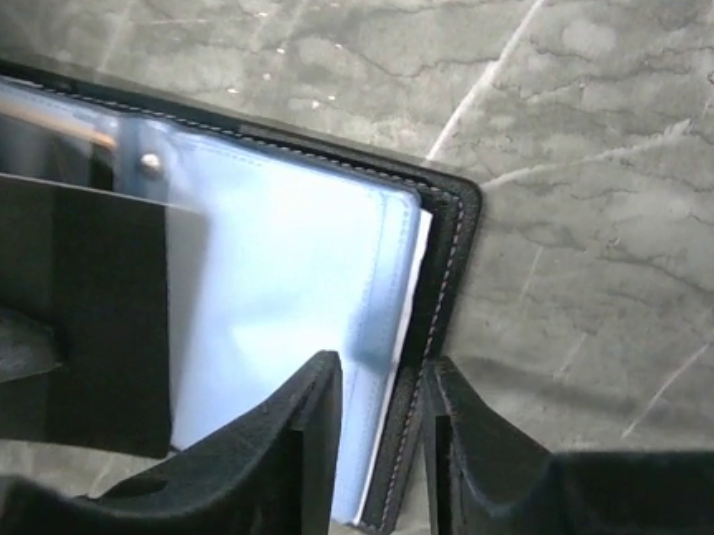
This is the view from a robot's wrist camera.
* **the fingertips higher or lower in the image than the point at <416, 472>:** higher
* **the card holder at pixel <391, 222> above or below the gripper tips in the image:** above
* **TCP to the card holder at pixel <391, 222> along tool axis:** 0.022 metres
